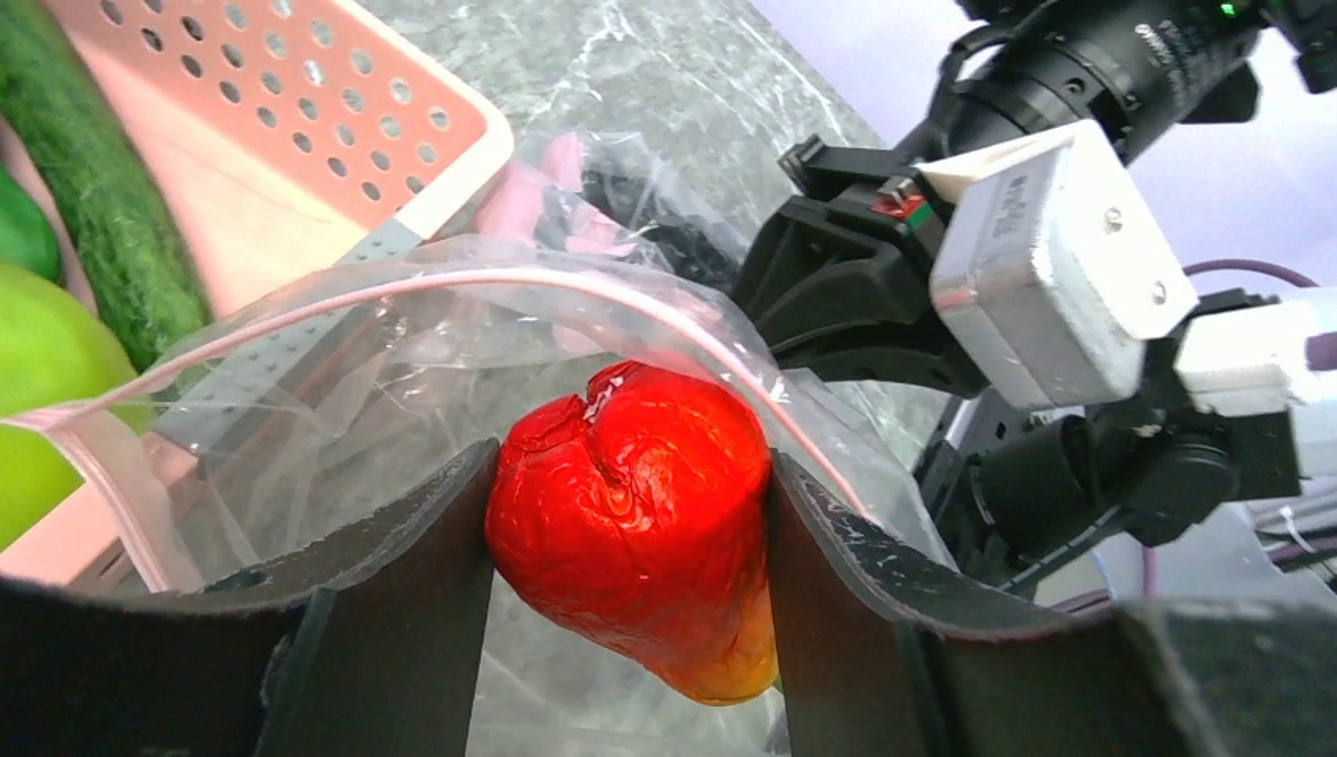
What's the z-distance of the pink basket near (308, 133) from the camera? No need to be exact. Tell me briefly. About 24cm.
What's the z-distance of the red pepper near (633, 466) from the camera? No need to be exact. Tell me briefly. About 12cm.
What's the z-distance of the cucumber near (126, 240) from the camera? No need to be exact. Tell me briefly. About 20cm.
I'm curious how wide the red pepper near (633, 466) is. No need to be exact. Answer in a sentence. That'd be about 5cm.
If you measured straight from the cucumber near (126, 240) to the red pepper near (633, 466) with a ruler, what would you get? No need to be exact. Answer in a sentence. They're about 18cm apart.
